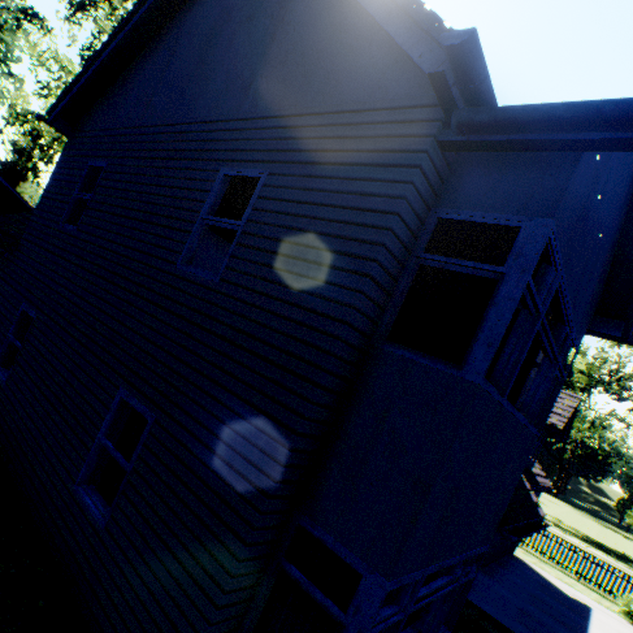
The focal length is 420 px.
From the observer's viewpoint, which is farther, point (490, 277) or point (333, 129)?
point (333, 129)

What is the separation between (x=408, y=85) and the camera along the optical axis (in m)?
4.68

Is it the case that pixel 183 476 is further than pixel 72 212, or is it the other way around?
pixel 72 212

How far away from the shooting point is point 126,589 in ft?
14.4

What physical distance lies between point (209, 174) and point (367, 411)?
167 inches

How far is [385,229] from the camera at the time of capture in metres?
4.20

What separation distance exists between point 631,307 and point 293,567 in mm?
6380

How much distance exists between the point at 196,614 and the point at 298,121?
5747mm

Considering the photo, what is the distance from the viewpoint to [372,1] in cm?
463

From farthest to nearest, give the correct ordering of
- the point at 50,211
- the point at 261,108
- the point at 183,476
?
1. the point at 50,211
2. the point at 261,108
3. the point at 183,476

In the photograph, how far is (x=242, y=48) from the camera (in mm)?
6932

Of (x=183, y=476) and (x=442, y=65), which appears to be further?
(x=183, y=476)

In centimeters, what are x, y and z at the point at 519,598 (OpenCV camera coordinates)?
(637, 897, 1321)

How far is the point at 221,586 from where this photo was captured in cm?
378

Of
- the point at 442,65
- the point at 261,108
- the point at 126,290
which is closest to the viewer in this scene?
the point at 442,65

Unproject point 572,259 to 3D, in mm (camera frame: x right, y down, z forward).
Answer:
(2818, -613, 4961)

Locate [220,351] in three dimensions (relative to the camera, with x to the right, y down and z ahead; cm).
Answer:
(-117, 43, 487)

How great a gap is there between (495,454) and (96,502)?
5.22 meters

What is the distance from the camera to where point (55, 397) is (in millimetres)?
6695

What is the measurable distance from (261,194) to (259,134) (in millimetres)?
1057

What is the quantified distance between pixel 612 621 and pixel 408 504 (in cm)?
1830

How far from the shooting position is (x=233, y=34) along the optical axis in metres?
7.26

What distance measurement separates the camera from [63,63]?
92.2ft
